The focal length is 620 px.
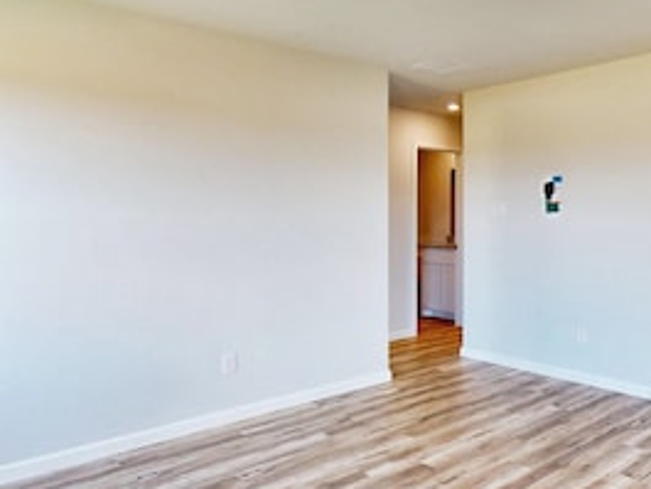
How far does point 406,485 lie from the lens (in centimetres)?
307

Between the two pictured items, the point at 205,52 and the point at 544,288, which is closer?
the point at 205,52

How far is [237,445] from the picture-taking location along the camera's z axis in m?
3.80

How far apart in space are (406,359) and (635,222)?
7.98 ft

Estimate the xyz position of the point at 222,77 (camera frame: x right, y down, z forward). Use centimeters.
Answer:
(-59, -106, 413)

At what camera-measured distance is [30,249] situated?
3602 mm

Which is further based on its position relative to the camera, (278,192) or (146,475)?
(278,192)

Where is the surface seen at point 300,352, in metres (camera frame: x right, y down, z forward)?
(-0.11, 0.74, 4.52)

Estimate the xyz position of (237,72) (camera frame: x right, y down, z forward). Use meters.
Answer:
(-0.51, -1.11, 4.18)

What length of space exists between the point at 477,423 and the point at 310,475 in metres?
1.15

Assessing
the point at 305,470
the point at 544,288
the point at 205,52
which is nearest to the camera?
the point at 305,470

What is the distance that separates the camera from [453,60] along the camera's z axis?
445 cm

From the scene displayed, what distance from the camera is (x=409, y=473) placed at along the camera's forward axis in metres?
3.21

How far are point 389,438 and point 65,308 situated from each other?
1.88m

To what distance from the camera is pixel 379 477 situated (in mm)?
3188

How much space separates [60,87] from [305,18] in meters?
1.33

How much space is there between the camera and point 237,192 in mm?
4219

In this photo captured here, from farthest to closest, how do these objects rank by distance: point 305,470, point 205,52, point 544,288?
1. point 544,288
2. point 205,52
3. point 305,470

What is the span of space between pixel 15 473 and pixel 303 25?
2797 mm

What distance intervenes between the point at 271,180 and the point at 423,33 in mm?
1404

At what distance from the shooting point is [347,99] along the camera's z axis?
4.66m

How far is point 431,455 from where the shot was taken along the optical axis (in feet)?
11.2
